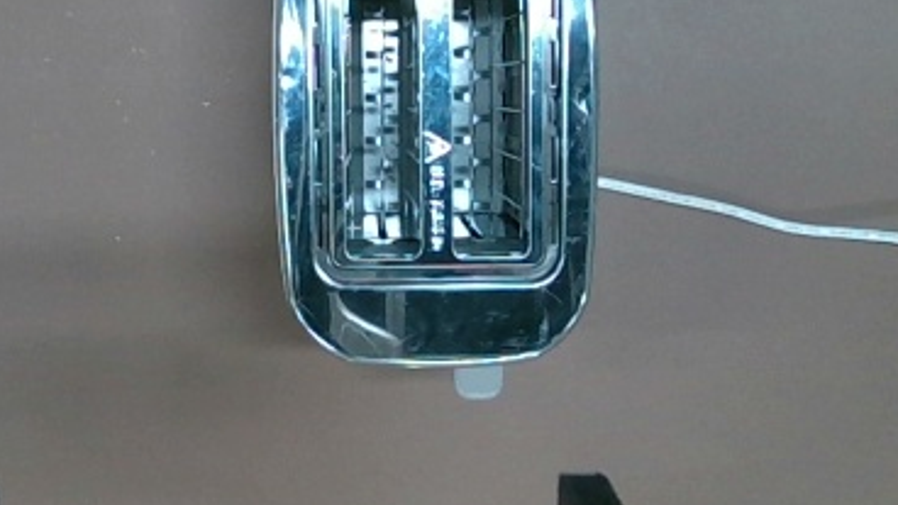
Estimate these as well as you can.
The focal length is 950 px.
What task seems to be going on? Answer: The gripper seems to be positioned near a toaster, perhaps to press its lever.
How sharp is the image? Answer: Slightly blurry and low resolution.
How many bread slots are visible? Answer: There are two bread slots.
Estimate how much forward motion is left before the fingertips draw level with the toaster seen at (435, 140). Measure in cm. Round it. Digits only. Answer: 30
